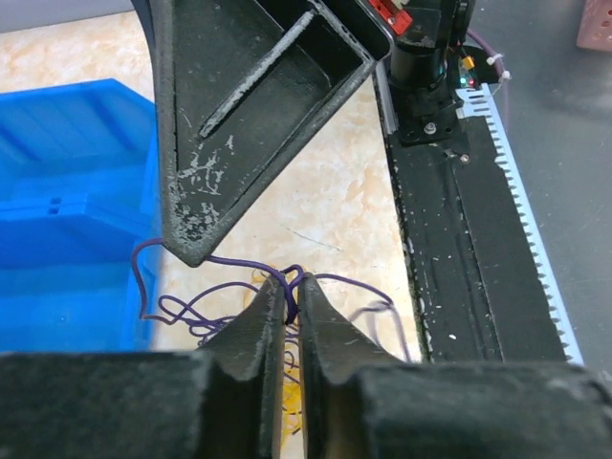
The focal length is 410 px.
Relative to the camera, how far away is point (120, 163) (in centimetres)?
51.9

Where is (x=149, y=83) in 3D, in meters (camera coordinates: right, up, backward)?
(-0.223, 0.208, -0.578)

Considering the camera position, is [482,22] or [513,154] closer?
[513,154]

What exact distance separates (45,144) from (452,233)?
19.60 inches

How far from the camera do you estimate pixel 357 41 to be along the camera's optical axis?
0.390 feet

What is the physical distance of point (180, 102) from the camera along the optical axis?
112 mm

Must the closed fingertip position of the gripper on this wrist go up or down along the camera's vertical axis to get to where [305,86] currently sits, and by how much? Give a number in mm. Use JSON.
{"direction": "up", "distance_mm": 63}

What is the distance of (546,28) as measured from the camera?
1.756 ft

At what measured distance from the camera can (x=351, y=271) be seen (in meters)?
0.431

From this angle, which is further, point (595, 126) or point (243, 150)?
point (595, 126)

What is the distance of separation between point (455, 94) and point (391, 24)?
0.417 meters

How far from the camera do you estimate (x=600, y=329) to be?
0.377 metres

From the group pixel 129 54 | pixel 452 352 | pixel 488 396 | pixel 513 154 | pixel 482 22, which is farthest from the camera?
pixel 129 54

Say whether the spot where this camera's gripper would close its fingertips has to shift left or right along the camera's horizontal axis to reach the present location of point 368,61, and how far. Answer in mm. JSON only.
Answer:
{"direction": "right", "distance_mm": 23}

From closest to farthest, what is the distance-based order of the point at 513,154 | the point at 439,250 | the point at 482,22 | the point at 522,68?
the point at 439,250 < the point at 513,154 < the point at 522,68 < the point at 482,22

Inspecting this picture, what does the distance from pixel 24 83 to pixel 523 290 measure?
2.391ft

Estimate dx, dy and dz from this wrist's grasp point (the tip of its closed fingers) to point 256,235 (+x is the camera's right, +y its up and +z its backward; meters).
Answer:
(-0.050, 0.012, -0.309)

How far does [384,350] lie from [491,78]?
0.522 m

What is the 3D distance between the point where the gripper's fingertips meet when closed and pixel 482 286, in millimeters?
314

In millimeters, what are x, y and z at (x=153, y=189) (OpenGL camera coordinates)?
(-162, 42, -433)

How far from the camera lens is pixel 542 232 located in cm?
42.1

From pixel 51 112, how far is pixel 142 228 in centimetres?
18.8

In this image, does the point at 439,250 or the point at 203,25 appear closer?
the point at 203,25

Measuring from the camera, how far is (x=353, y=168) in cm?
48.2

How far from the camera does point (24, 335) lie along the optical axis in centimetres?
43.3

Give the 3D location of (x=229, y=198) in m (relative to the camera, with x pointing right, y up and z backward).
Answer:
(-0.022, 0.009, -0.116)

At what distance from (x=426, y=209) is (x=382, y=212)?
0.045 meters
